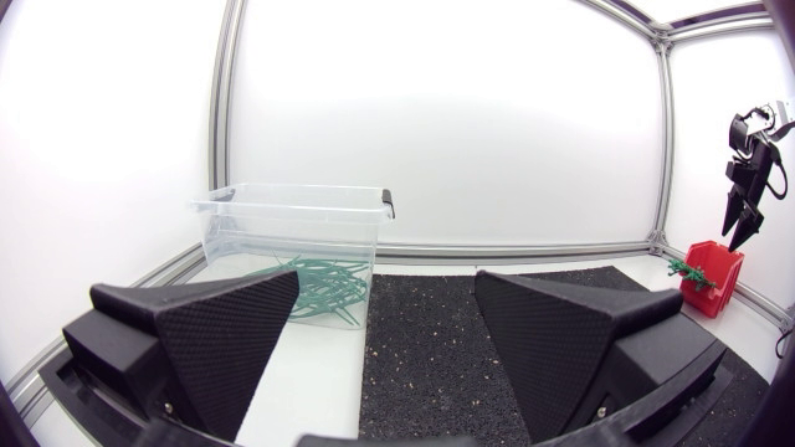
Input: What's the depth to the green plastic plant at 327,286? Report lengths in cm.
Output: 35cm
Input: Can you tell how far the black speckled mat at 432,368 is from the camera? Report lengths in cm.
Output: 28cm
